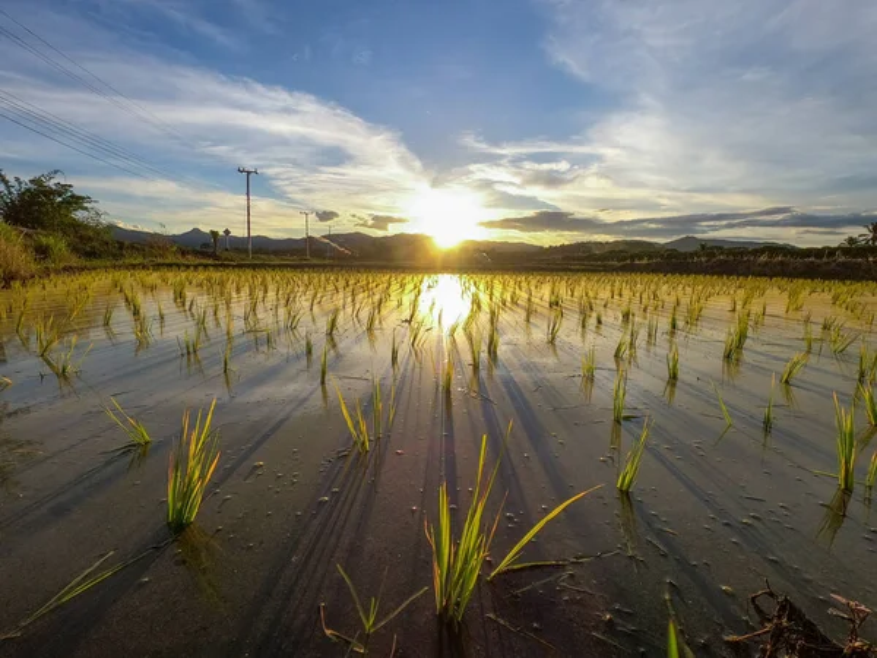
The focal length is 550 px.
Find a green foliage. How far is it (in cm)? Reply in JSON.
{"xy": [190, 470], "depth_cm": 92.0}
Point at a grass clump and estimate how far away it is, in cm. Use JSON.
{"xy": [472, 544], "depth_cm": 80.5}
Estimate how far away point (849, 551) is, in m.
0.90
